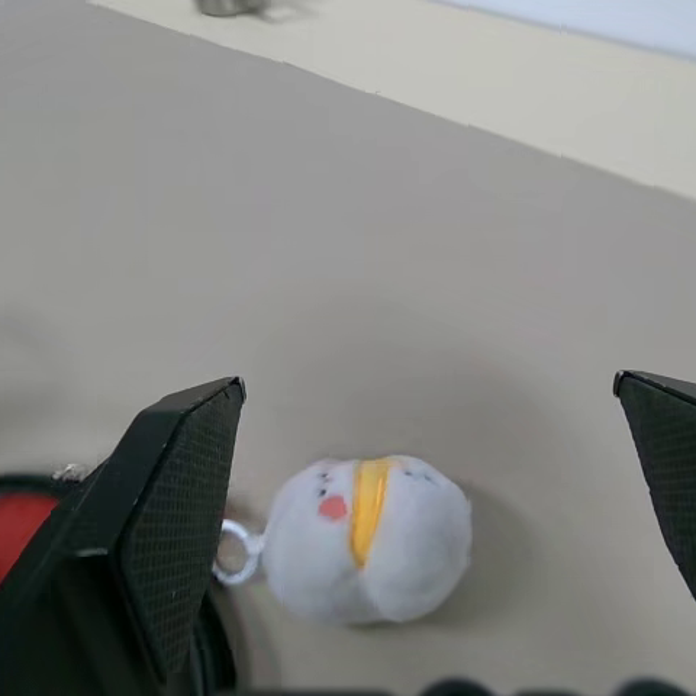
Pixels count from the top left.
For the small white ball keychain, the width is 48 mm.
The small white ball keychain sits 165 mm from the camera.
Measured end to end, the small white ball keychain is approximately 76 mm.
